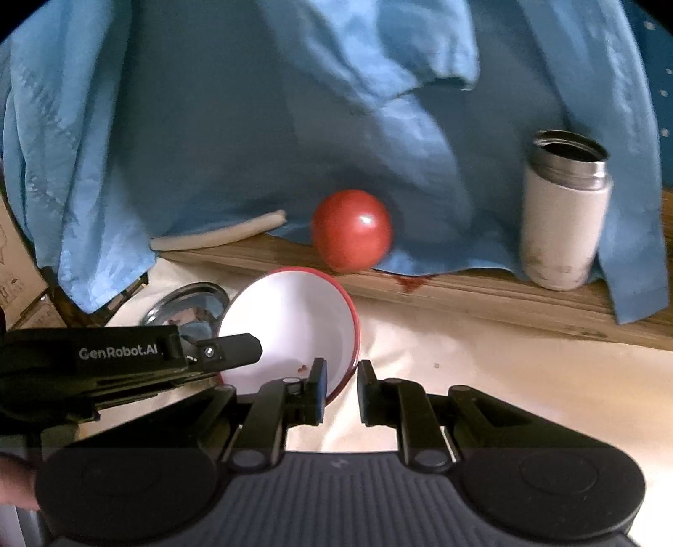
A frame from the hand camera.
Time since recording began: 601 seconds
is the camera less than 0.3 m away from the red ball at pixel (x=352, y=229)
Yes
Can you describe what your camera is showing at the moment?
Black gripper jaws are at the bottom of the view, close to a white dish with a coloured rim, and another black arm reaches in from the left. Behind them, a round red object, a pale rod and an open flask sit along a wooden ledge with blue fabric hanging behind it. A cream-coloured covering lies in front of the ledge.
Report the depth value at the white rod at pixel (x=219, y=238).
Approx. 0.359 m
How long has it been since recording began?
It has been 601 seconds since recording began.
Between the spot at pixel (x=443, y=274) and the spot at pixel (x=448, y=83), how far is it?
Approx. 0.151 m
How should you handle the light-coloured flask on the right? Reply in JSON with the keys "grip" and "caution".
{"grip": "close the jaws around the sides of the body", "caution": "keep it upright, since the top is open and anything inside could spill"}
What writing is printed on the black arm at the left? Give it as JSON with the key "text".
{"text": "GenRobot.AI"}
